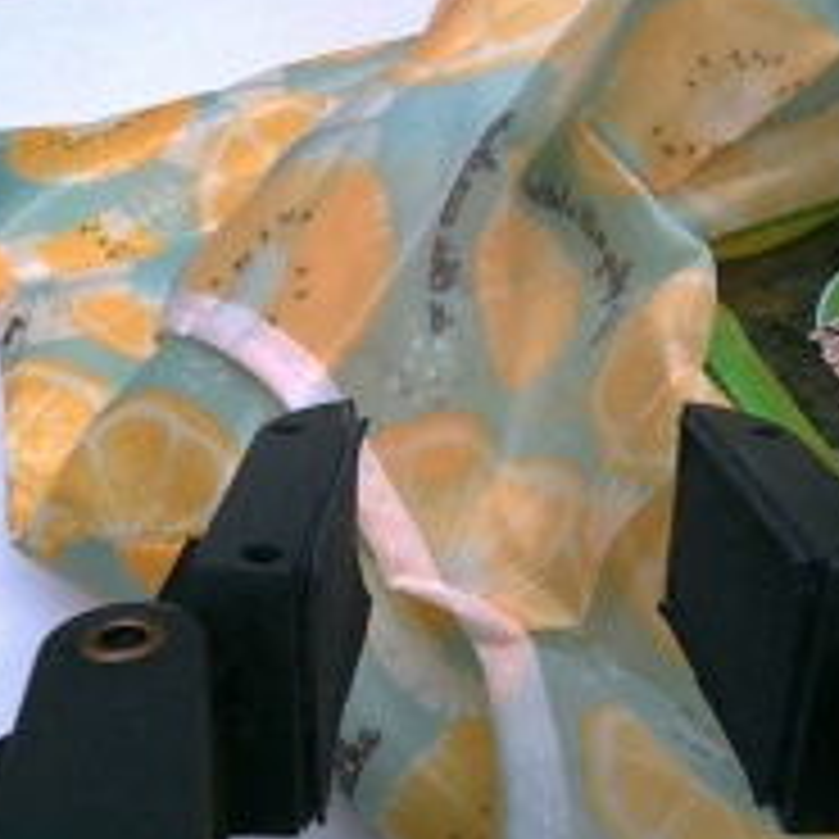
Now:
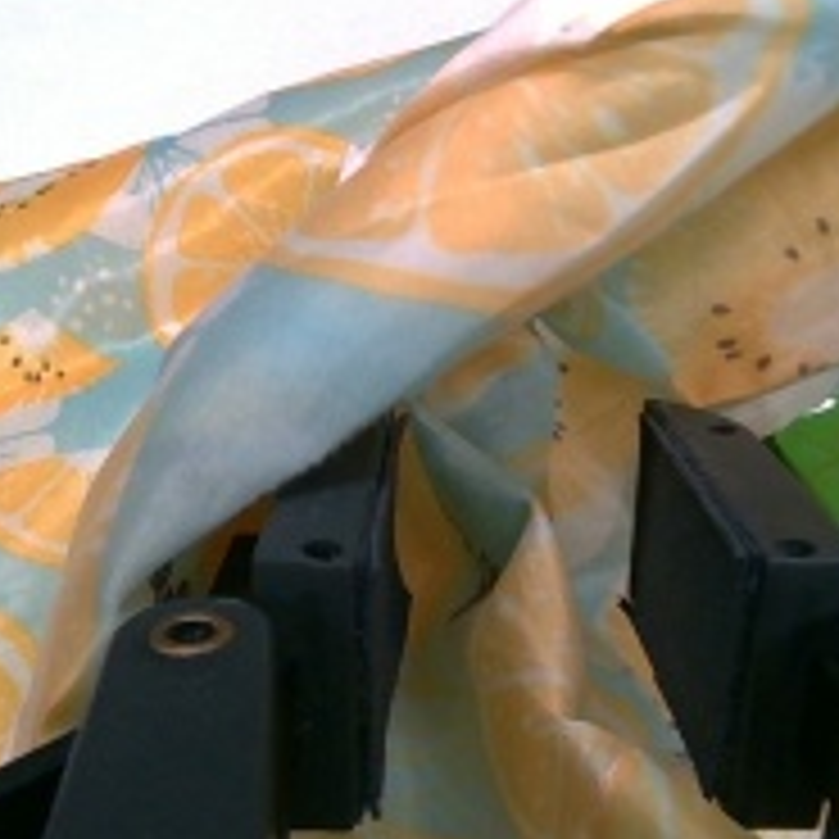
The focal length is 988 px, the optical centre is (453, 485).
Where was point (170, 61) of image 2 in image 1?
[206, 47]
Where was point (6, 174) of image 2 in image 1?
[89, 117]
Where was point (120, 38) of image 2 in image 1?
[169, 32]
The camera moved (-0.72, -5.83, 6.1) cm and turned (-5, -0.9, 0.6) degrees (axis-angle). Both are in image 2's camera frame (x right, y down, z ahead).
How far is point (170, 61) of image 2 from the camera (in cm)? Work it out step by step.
In image 1: (206, 47)
Lens distortion: small
With the camera's turn undone = (206, 47) rotated by (5, 0.9, -0.6) degrees = (207, -56)
Disparity in y = -56 − 61 = -117 px
Pixels from centre = -56 − 485 = -541 px
Depth = (focal length × move down − pixels from centre × move ahead) ÷ disparity = (988 × (-5.83) − (-541) × 6.1) ÷ (-117) = (-5760.04 − (-3300.1)) ÷ (-117) = -2459.94 ÷ (-117) = 21.0 cm
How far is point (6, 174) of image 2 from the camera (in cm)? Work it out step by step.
In image 1: (89, 117)
Lens distortion: small
With the camera's turn undone = (89, 117) rotated by (5, 0.9, -0.6) degrees = (89, 22)
Disparity in y = 22 − 174 = -152 px
Pixels from centre = 22 − 485 = -463 px
Depth = (focal length × move down − pixels from centre × move ahead) ÷ disparity = (988 × (-5.83) − (-463) × 6.1) ÷ (-152) = (-5760.04 − (-2824.3)) ÷ (-152) = -2935.74 ÷ (-152) = 19.3 cm
